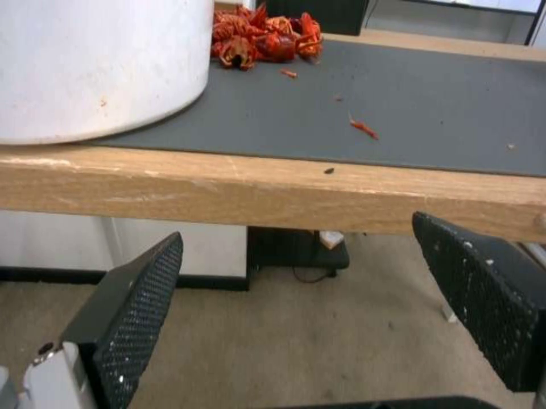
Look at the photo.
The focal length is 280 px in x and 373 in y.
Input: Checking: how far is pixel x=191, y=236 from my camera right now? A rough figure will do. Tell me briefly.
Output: The camera sees pixel x=191, y=236 at a depth of 101 cm.
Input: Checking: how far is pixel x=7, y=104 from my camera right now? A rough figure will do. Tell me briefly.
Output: The camera sees pixel x=7, y=104 at a depth of 13 cm.
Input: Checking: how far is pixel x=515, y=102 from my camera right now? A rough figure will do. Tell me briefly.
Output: The camera sees pixel x=515, y=102 at a depth of 29 cm.
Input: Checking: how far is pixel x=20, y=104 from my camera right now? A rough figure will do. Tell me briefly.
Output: The camera sees pixel x=20, y=104 at a depth of 13 cm.
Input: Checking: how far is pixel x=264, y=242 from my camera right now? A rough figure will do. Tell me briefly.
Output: The camera sees pixel x=264, y=242 at a depth of 119 cm.
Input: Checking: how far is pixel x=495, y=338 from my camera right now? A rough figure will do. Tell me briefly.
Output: The camera sees pixel x=495, y=338 at a depth of 8 cm.
